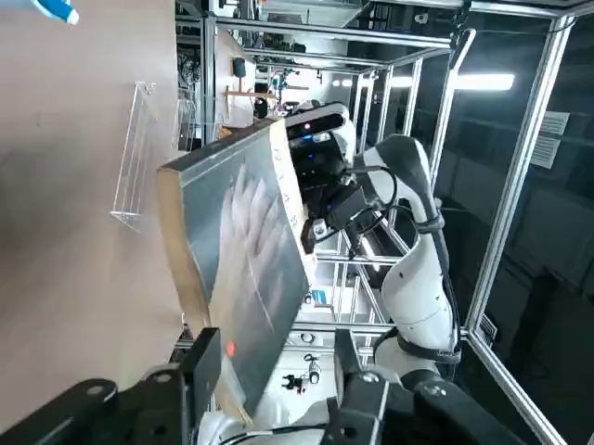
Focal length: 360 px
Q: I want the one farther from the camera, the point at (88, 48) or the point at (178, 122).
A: That would be the point at (178, 122).
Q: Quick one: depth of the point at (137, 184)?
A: Around 860 mm.
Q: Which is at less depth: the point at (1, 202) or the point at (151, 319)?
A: the point at (1, 202)
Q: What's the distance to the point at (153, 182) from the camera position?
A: The depth is 965 mm.
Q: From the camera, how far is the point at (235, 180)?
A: Roughly 255 mm from the viewpoint.
